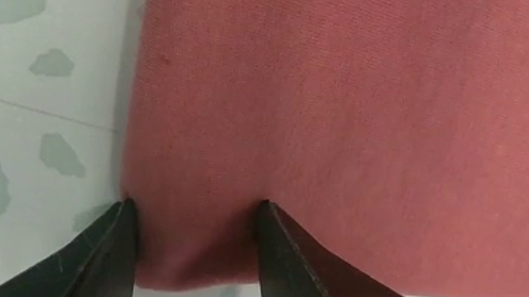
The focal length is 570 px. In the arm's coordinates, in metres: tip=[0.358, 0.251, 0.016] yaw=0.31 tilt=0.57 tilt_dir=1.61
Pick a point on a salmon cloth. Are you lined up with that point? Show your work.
Salmon cloth: at (396, 45)
Going straight down, the gripper lands at: (191, 209)
Offset right in the picture ≈ 0.055 m
Offset up in the picture ≈ 0.042 m
Picture right, in the arm's axes = (cos(yaw), sin(yaw)) = (cos(0.31), sin(0.31)) = (0.952, 0.305)
Picture up, in the arm's axes = (-sin(yaw), cos(yaw)) = (-0.305, 0.952)
Move = offset right × picture right + offset up × picture up = 0.055 × (0.952, 0.305) + 0.042 × (-0.305, 0.952) = (0.040, 0.057) m
Goal = tip + move = (0.358, 0.251) + (0.040, 0.057) = (0.398, 0.308) m
Distance to move = √(0.040² + 0.057²) = 0.070 m
Lined up (within 0.02 m)? 0.070 ≥ 0.02, so no
